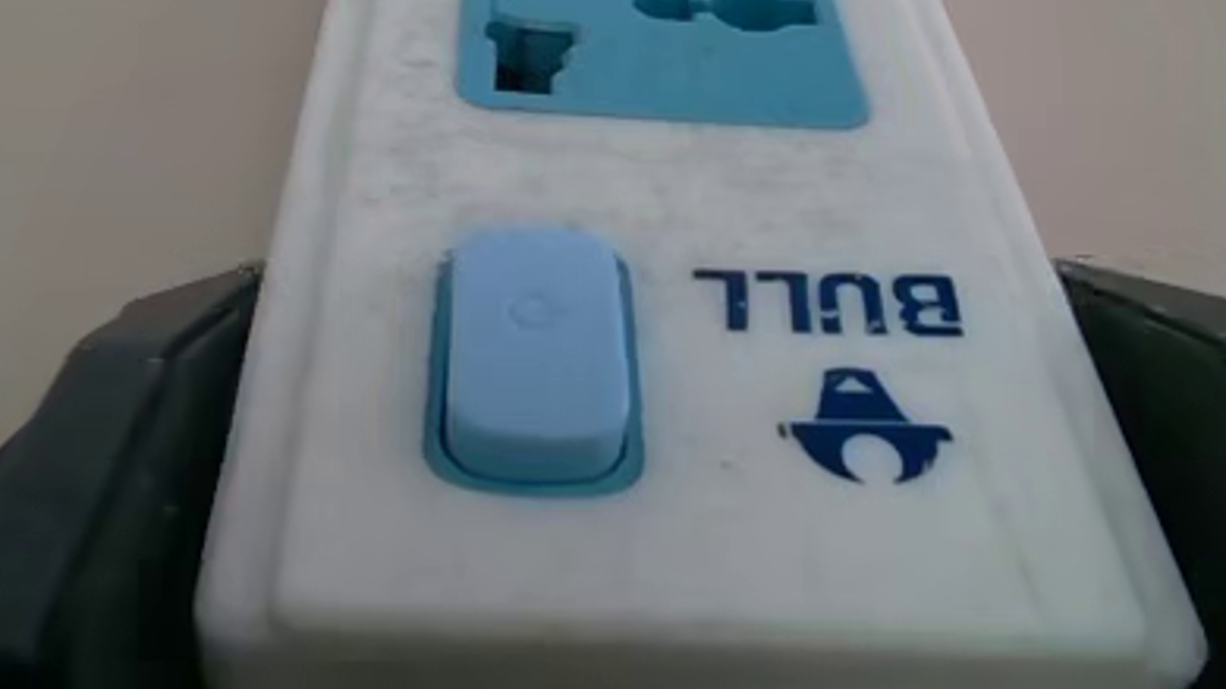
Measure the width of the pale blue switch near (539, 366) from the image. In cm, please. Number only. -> 1.2
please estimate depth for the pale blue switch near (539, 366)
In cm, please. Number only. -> 7.1
